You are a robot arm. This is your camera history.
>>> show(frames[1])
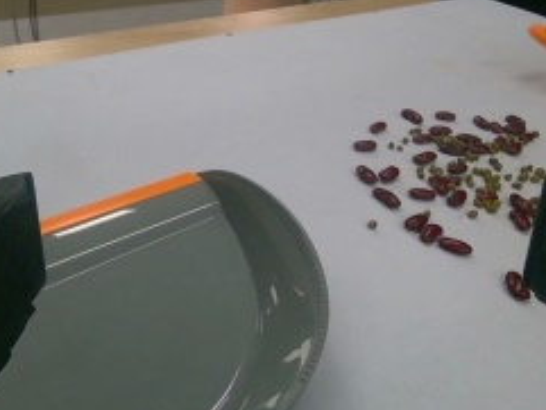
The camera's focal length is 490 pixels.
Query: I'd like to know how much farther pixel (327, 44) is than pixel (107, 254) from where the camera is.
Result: Around 25.5cm.
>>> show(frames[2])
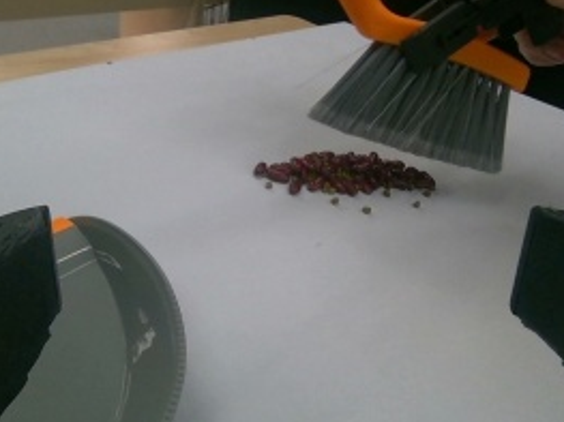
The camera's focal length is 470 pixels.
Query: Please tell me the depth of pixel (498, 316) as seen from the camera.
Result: Around 26.6cm.
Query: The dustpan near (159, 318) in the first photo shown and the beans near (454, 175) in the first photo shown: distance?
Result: Around 20.1cm.
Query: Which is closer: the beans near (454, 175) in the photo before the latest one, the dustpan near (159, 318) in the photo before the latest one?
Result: The dustpan.
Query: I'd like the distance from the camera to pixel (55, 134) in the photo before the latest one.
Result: Around 28.9cm.
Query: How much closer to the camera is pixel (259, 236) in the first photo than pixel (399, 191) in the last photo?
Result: 12.6cm.
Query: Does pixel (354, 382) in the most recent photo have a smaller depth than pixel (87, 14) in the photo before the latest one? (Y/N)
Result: Y.
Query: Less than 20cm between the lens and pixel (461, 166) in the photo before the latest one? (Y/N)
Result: N.
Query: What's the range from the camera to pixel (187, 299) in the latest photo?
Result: Around 22.6cm.
